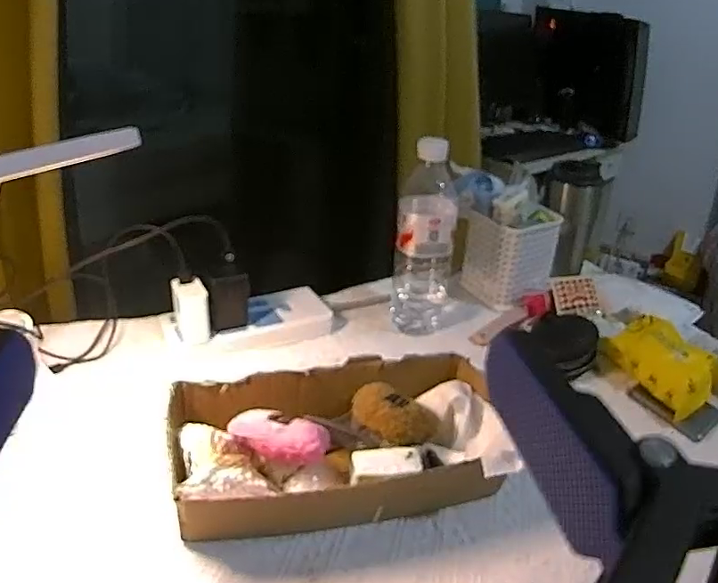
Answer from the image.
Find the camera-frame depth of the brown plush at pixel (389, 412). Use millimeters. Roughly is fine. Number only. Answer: 418
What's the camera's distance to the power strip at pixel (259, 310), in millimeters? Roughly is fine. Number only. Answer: 620
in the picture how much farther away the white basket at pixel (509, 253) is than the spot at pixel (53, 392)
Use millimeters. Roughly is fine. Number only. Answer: 193
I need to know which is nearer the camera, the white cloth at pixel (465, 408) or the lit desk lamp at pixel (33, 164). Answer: lit desk lamp
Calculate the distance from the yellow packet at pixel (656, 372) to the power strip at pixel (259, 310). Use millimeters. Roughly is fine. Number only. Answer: 453
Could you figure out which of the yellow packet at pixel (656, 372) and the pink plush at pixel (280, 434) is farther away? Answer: yellow packet
